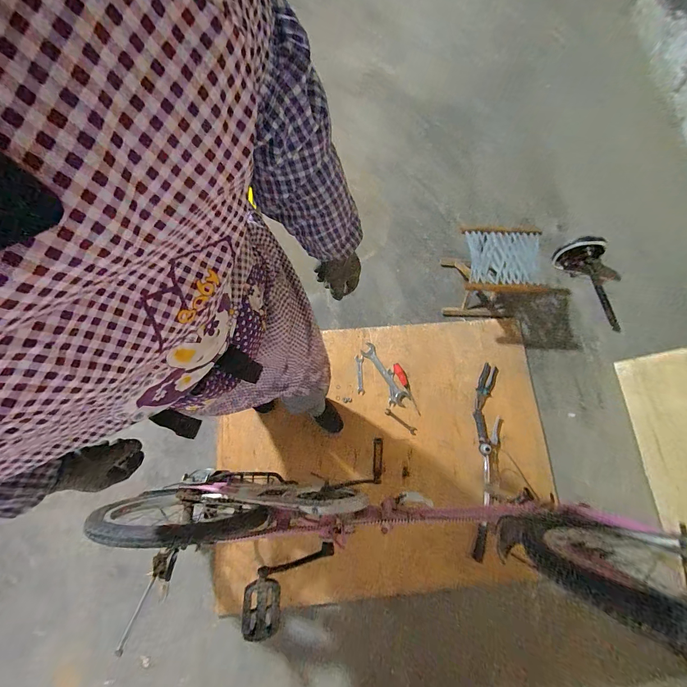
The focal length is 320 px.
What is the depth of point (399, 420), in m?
1.230
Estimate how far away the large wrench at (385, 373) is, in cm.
127.5
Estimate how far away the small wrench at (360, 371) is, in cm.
127.2
